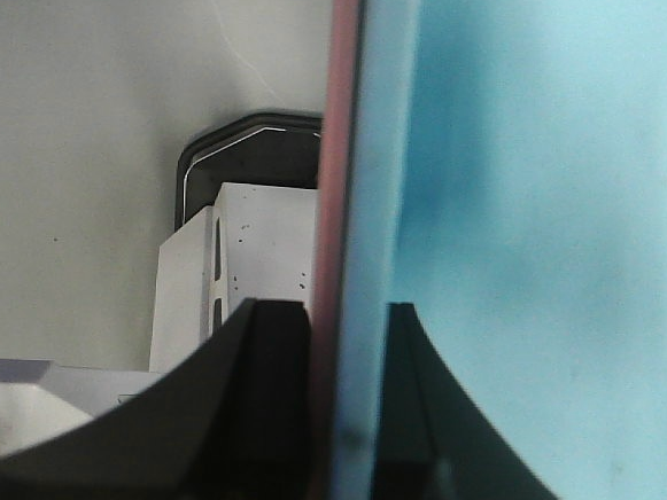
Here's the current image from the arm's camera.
- Work out how far the pink tub at pixel 333,141 is from the camera's viewpoint.
- Approx. 3.8 inches.
- How far back from the point at 518,182 is the point at 26,251 along the optical axis?
- Approx. 30.6 inches.
- If you measured from the camera, would the point at 286,240 or the point at 576,301 be closer?
- The point at 576,301.
- What's the depth to the point at 612,413?
- Approx. 7.7 inches.
